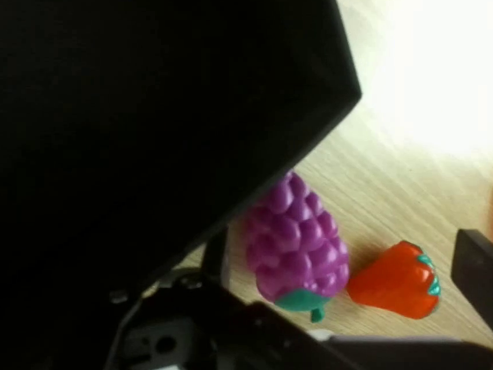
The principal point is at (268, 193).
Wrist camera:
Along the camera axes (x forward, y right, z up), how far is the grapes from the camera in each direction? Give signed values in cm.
(18.2, 1.4, -2.2)

